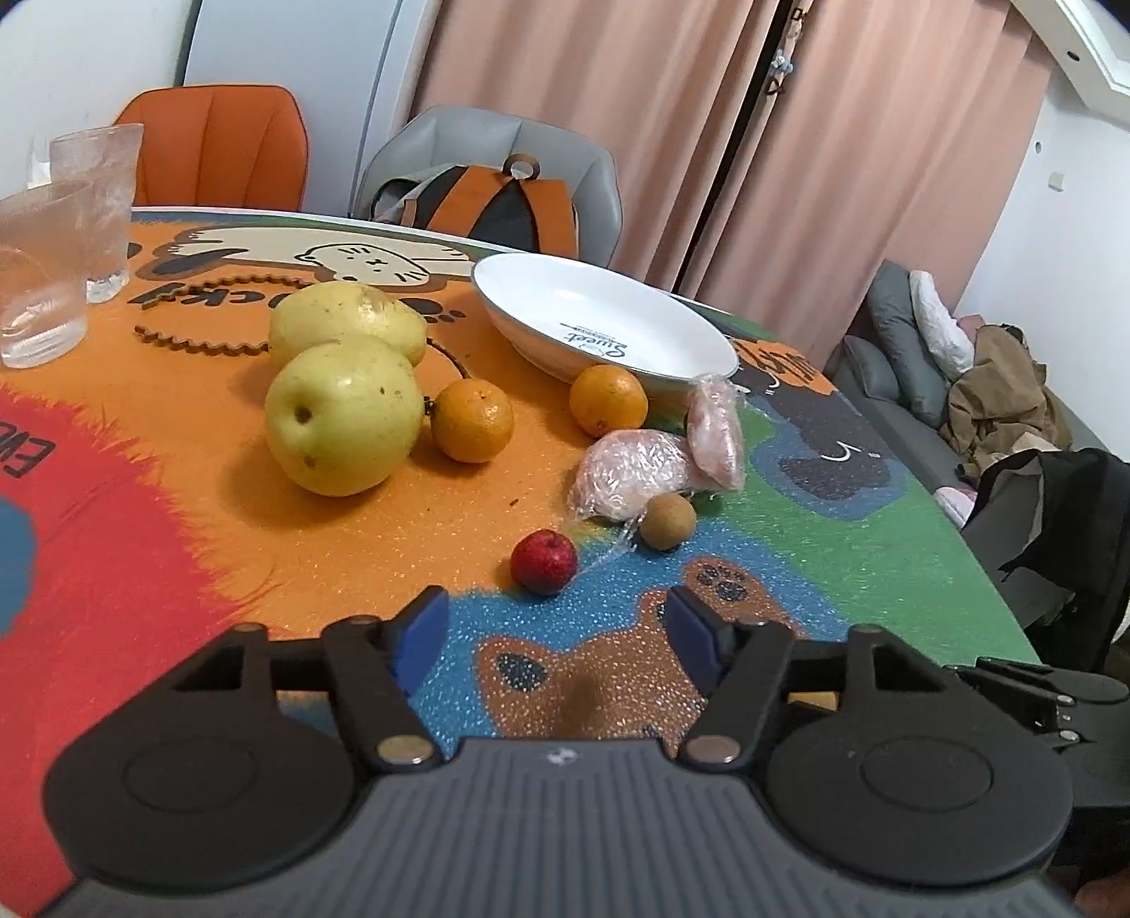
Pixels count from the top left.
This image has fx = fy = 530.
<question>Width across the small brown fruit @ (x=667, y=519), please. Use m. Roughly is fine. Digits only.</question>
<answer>0.03</answer>
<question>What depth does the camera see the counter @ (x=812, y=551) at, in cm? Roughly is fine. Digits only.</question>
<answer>28</answer>
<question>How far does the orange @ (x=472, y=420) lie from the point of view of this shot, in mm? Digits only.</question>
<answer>230</answer>
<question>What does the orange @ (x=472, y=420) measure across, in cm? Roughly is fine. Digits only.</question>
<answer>4</answer>
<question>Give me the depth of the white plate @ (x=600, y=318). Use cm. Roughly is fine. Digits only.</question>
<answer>44</answer>
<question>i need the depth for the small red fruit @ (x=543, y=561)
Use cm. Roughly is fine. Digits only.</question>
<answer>19</answer>
